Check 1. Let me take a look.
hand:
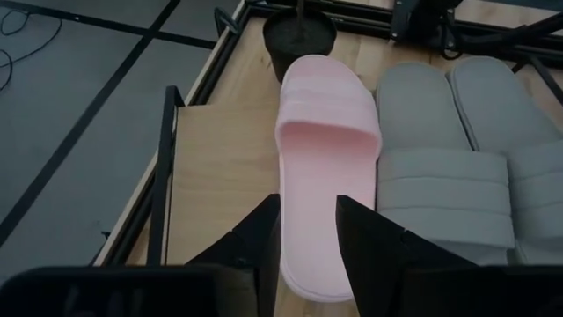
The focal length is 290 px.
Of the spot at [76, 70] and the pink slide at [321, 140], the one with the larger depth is the spot at [76, 70].
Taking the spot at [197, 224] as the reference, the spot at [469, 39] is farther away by 0.298 m.
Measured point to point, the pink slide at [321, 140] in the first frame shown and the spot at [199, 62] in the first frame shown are 1.717 m apart.
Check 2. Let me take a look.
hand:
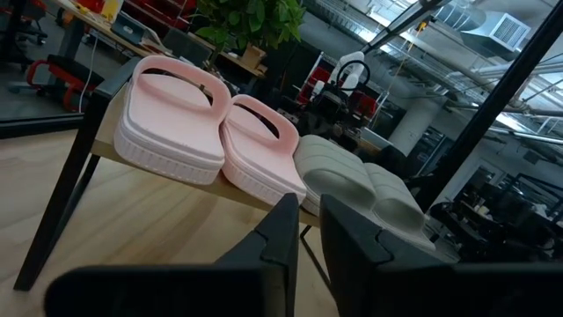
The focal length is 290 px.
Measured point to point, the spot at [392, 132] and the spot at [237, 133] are 4.742 m apart.
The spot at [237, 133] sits 0.302 m from the camera.
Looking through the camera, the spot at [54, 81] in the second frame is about 2.393 m away.
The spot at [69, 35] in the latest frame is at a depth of 2.415 m.
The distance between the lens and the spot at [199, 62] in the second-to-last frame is 1.767 m.
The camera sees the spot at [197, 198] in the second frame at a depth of 0.506 m.
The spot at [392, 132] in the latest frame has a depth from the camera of 4.653 m.
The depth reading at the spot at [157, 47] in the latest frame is 2.222 m.
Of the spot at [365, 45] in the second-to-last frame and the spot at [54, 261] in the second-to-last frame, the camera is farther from the spot at [54, 261] in the second-to-last frame.
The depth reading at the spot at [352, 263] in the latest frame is 0.070 m.
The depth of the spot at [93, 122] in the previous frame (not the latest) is 1.542 m.
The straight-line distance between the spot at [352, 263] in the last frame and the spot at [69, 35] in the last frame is 3.185 m.
